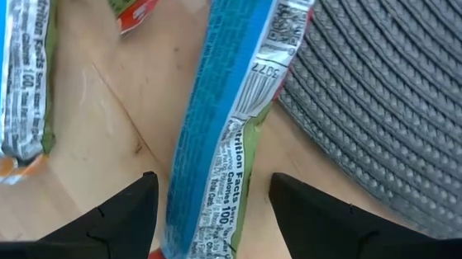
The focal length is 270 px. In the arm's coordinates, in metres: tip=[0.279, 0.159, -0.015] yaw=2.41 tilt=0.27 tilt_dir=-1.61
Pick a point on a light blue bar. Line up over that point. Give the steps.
Light blue bar: pixel (218, 150)
Going straight down, the gripper lands at: (222, 187)
Gap right in the image ≈ 0.000 m
Gap up in the image ≈ 0.018 m
Image right, in the arm's axes = (cos(yaw), sin(yaw)) = (cos(2.41), sin(2.41)) = (-0.744, 0.668)
Image up, in the arm's axes = (-sin(yaw), cos(yaw)) = (-0.668, -0.744)
Move = gap right × image right + gap up × image up = 0.000 × (-0.744, 0.668) + 0.018 × (-0.668, -0.744) = (-0.012, -0.013) m
Goal = tip + move = (0.279, 0.159) + (-0.012, -0.013) = (0.267, 0.146) m
Length of the move = √((-0.012)² + (-0.013)²) = 0.018 m
Lined up to begin with (within 0.02 m)? 0.018 < 0.02, so yes
